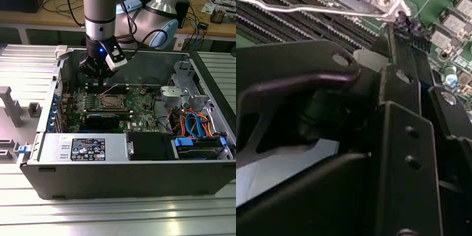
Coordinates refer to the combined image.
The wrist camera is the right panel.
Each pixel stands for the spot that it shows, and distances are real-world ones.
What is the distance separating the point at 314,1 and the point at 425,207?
5.76 inches

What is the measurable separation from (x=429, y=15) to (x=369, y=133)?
0.119 meters

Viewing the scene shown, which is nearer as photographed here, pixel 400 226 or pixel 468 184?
pixel 400 226

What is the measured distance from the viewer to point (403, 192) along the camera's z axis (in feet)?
0.250

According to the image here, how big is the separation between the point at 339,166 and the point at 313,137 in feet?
0.085

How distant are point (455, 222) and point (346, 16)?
0.138 m

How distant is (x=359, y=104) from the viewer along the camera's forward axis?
113 mm

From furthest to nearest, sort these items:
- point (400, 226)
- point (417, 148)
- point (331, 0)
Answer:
point (331, 0)
point (417, 148)
point (400, 226)

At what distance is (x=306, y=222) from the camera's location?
0.234ft

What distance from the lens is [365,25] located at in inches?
8.06

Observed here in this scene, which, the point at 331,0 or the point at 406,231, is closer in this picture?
the point at 406,231

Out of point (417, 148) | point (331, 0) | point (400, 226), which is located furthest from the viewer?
point (331, 0)

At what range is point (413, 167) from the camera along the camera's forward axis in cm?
8.6

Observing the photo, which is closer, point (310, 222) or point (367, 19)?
point (310, 222)

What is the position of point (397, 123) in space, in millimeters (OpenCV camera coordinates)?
(10, 1, 95)

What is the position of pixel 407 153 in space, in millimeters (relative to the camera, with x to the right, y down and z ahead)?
(11, 7, 87)

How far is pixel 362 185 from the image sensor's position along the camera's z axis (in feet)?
0.277

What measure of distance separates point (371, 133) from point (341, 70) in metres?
0.020

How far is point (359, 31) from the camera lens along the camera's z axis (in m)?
0.206

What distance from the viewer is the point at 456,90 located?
8.88 inches

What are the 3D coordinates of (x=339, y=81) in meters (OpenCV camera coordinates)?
(-0.004, -0.009, 0.106)

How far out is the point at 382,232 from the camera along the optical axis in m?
0.066

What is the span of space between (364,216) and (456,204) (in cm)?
2.7
